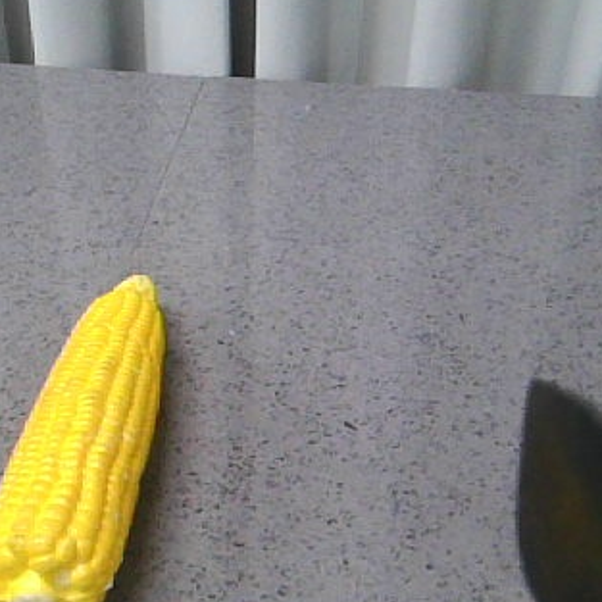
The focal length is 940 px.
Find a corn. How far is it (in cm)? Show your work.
Position in the image: (66, 497)
Edge pixels: (19, 437), (142, 468)
Size in pixels = √((142 - 19)² + (468 - 437)²) = 127 px
Actual size ≈ 4.5 cm
Distance from the camera = focal length · actual size / size in pixels = 940 · 4.5 / 127 = 33.3 cm
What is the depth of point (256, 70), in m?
0.73
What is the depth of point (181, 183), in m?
0.58
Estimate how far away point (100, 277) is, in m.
0.50
